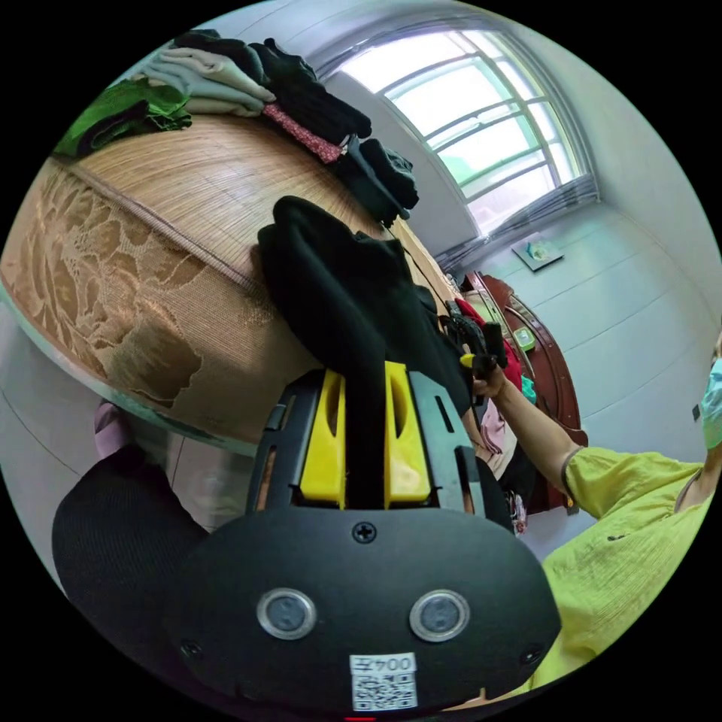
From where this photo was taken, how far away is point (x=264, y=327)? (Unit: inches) ~8.1 inches
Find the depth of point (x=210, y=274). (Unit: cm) ~16.1 centimeters
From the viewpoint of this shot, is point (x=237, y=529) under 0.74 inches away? No
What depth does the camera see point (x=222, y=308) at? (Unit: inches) ~7.0 inches
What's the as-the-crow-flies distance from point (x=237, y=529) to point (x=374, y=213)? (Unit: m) ~1.036 meters
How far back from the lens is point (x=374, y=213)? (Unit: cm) ~78.3 centimeters
